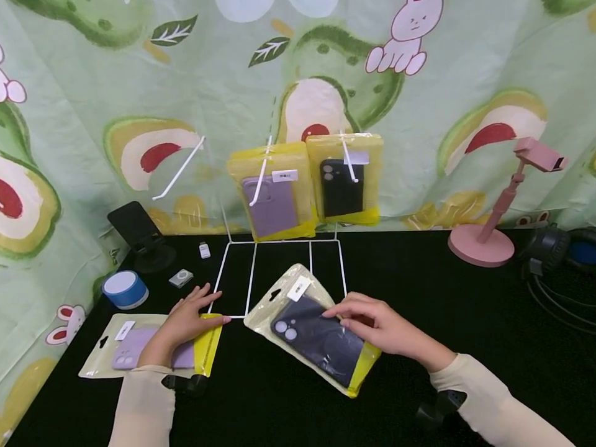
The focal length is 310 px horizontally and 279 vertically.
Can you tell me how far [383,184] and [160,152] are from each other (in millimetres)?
421

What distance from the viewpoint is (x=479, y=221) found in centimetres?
67.0

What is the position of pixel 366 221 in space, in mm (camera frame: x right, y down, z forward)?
(131, -5, 583)

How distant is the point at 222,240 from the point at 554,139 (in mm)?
670

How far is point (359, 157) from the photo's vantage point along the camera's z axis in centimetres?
48.5

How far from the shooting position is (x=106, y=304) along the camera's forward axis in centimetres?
60.6

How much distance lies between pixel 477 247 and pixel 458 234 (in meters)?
0.049

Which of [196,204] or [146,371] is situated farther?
[196,204]

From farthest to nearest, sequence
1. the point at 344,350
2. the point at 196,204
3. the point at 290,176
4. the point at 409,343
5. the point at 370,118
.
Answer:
1. the point at 196,204
2. the point at 370,118
3. the point at 290,176
4. the point at 344,350
5. the point at 409,343

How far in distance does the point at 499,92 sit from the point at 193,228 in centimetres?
65.2

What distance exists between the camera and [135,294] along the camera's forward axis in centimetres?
58.0

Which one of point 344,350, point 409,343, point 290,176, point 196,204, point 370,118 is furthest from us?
point 196,204

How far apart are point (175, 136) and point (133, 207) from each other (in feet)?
0.617

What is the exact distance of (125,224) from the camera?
606 mm

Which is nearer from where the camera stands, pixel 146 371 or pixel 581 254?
pixel 146 371

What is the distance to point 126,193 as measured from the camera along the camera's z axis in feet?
2.118

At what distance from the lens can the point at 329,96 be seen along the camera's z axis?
1.521 ft

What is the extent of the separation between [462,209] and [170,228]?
25.82 inches

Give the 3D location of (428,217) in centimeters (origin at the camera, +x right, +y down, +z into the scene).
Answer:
(29.1, -1.6, 67.5)

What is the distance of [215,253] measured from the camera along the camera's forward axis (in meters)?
0.692

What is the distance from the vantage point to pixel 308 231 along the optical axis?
57.4 centimetres

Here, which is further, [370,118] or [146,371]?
[370,118]

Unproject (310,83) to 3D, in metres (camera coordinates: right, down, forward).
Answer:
(0.019, -0.230, 0.452)
